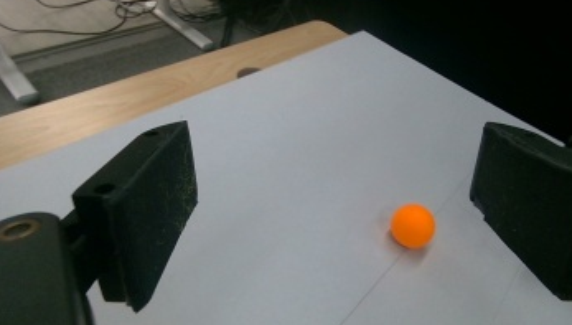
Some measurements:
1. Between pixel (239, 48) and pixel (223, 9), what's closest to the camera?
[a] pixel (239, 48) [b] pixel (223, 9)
a
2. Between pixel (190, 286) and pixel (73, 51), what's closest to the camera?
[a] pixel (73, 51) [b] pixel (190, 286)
b
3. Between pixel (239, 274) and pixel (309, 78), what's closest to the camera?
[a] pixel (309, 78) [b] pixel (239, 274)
b
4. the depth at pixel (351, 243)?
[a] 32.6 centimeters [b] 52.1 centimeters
a
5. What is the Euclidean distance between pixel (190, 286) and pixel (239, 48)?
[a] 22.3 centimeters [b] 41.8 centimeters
b
